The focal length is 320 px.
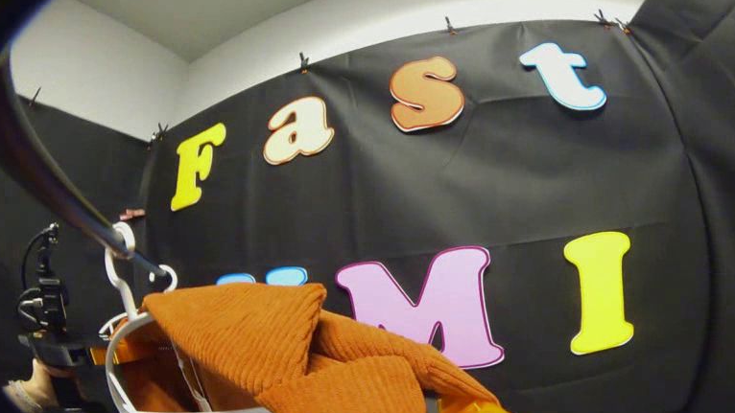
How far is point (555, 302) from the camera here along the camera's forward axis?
495 millimetres

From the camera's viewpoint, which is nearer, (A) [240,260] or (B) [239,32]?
(A) [240,260]

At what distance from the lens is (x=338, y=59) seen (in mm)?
898

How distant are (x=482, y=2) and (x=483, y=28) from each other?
0.72 meters

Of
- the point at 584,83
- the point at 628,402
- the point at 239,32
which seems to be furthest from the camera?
the point at 239,32

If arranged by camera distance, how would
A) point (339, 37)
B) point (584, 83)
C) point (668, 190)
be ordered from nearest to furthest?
point (668, 190), point (584, 83), point (339, 37)

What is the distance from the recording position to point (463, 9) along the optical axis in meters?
1.18

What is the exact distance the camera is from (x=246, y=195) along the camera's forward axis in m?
0.85

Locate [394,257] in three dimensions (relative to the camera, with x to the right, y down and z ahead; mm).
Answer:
(58, 124, 648)

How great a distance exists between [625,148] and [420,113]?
1.708 ft

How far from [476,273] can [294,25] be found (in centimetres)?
189.1

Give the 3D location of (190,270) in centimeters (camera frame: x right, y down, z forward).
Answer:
(-58.5, 22.1, 85.9)

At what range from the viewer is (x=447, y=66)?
2.438ft

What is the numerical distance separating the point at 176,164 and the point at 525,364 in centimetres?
131.1

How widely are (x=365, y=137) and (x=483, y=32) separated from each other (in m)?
0.55

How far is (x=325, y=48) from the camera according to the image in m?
1.36

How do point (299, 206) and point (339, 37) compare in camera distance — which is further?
point (339, 37)

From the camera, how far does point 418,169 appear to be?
68.9 centimetres

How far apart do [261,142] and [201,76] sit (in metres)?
1.49

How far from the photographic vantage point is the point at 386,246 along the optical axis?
66.2cm

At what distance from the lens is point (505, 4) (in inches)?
43.85

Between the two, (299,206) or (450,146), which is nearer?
(450,146)

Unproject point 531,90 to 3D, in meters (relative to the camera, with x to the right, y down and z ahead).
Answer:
(0.398, -0.343, 0.642)
